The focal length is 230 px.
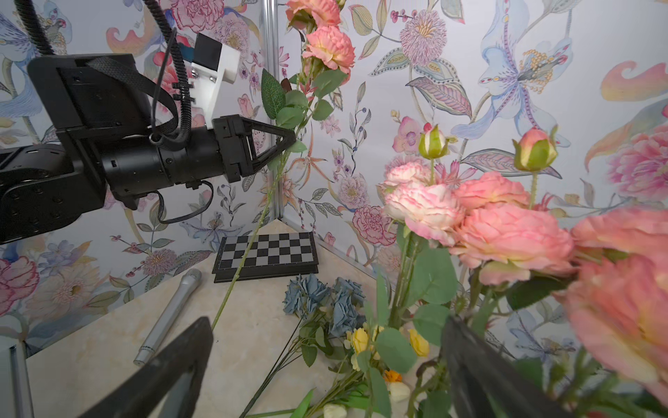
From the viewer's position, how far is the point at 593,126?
0.386 metres

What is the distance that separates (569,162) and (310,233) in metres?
0.693

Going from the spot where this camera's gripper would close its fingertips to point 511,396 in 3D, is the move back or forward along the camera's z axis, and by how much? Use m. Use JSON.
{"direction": "back", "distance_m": 0.031}

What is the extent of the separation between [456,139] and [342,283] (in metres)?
0.411

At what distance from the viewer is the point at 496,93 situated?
1.477 ft

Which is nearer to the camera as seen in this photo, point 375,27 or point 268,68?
point 375,27

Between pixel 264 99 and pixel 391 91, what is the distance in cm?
39.0

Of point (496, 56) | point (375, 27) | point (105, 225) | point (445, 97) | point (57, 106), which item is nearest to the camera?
point (57, 106)

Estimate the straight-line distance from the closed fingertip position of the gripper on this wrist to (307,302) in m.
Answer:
0.516

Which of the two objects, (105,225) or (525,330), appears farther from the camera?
(105,225)

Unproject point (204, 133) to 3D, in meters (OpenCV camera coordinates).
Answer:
(-0.135, -0.069, 0.259)

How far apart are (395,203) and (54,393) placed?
736 mm

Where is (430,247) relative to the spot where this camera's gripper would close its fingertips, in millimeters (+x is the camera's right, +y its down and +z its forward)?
(79, -18, 84)

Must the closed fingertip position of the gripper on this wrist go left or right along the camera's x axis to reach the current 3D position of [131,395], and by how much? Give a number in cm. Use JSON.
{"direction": "left", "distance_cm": 5.0}

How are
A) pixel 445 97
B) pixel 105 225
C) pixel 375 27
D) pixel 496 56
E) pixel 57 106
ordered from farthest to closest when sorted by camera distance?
pixel 105 225
pixel 375 27
pixel 445 97
pixel 496 56
pixel 57 106

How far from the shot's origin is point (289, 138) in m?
0.310

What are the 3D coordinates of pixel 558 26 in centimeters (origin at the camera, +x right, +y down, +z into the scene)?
(37.7, -26.0, 37.6)

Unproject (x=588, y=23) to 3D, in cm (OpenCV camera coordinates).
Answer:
(40.3, -25.2, 35.7)

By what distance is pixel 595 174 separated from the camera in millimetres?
402

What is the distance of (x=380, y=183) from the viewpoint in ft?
2.195

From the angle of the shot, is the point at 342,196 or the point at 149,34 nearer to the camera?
the point at 149,34

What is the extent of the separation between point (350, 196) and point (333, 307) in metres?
0.334

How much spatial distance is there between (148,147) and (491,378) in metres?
0.297

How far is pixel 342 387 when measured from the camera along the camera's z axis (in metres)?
0.459

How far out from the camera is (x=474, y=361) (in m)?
0.078

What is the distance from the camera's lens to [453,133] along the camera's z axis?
0.517 meters

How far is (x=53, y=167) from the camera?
204 mm
